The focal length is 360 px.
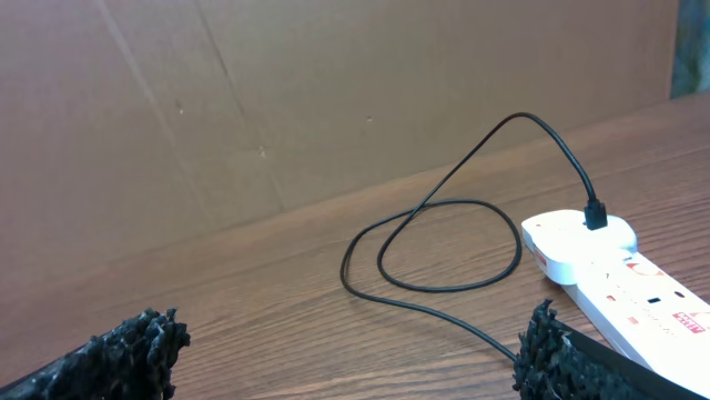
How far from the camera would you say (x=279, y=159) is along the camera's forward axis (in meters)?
0.616

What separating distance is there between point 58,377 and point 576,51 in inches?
26.19

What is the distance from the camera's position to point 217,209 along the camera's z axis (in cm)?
65.7

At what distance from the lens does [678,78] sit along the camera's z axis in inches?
21.71

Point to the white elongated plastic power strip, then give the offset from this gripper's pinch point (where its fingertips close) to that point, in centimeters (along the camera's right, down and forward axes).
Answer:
(621,272), offset (20.7, 2.2, 17.8)

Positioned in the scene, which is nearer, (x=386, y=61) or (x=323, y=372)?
(x=323, y=372)

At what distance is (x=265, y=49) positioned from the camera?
1.785 ft

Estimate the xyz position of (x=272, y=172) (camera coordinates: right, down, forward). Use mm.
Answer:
(-138, -45, 627)

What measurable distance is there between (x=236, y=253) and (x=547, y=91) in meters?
0.552

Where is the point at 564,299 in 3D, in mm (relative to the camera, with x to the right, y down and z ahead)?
(179, 85, 301)

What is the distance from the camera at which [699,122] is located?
1.571ft

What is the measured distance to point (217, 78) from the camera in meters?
0.562

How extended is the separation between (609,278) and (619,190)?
18.5 centimetres

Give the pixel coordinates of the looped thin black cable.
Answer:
[445, 240]

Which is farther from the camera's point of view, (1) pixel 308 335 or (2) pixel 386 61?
(2) pixel 386 61

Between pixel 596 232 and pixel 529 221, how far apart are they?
8.9cm

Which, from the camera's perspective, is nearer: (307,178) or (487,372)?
(487,372)

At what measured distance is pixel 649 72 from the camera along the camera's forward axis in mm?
548

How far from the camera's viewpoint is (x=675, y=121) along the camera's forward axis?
502 millimetres
